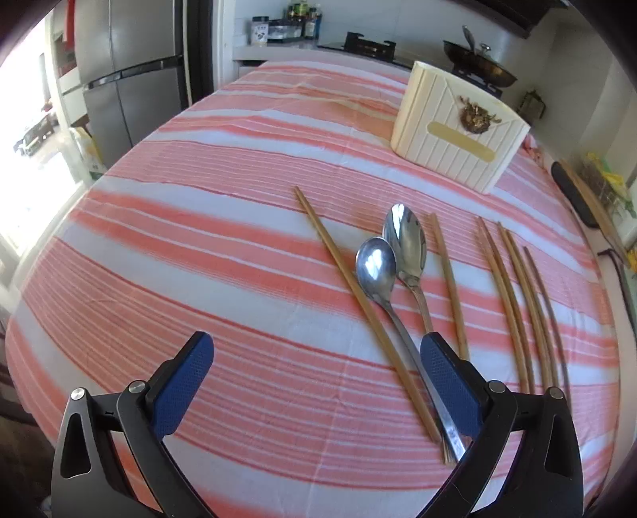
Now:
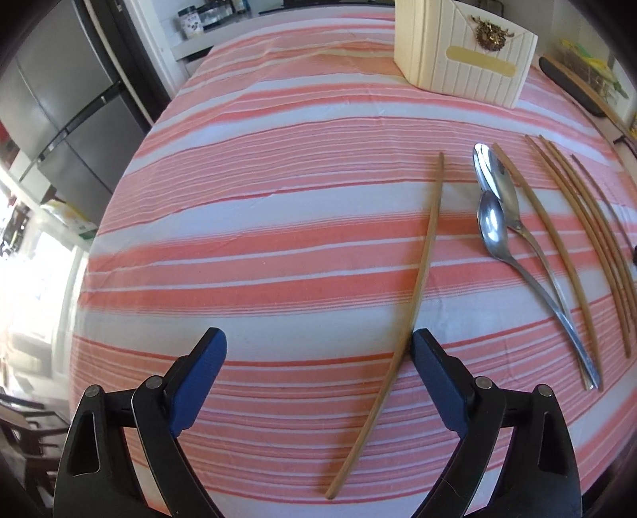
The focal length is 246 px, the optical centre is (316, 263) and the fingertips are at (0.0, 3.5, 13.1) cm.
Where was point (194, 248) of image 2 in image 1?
[160, 209]
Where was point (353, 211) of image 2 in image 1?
[271, 225]
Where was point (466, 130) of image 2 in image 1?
[414, 197]
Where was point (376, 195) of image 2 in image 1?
[293, 219]
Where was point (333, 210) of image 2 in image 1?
[256, 219]
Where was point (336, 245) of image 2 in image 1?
[245, 241]
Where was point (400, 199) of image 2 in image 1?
[309, 227]
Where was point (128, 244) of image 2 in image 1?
[121, 190]
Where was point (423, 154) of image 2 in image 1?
[354, 203]
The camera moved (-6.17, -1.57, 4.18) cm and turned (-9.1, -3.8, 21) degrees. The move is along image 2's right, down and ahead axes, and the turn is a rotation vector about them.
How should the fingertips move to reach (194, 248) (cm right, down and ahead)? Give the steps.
In image 1: (160, 209)
Lens distortion: too large to triangulate
Estimated depth ≈ 14.9 cm
Right of the camera ≈ -8.1 cm
Down from the camera ≈ -1.0 cm
Offset = (right, down, depth) − fingertips = (-8.1, -1.0, 14.9) − (0.0, 3.5, 13.1) = (-8.1, -4.5, 1.8) cm
Is that point where the fingertips would close? no
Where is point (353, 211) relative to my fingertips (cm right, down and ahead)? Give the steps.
In image 1: (271, 225)
Lens distortion: small
With the camera's turn undone = (271, 225) rotated by (9.1, 3.8, -21) degrees = (268, 202)
Disparity in x = 268 − 353 = -85 px
Pixels from centre = 268 − 316 = -48 px
Depth = (focal length × move right − pixels from centre × move ahead) ÷ disparity = (246 × (-6.17) − (-48) × 4.18) ÷ (-85) = (-1517.82 − (-200.64)) ÷ (-85) = -1317.18 ÷ (-85) = 15.5 cm
Right of the camera = (x − centre x) × depth ÷ focal length = (353 − 316) × 15.5 ÷ 246 = 2.3 cm
Down from the camera = (y − centre y) × depth ÷ focal length = (211 − 263) × 15.5 ÷ 246 = -3.3 cm
Offset = (right, down, depth) − fingertips = (2.3, -3.3, 15.5) − (0.0, 3.5, 13.1) = (2.3, -6.8, 2.4) cm
Is that point where the fingertips would close? no
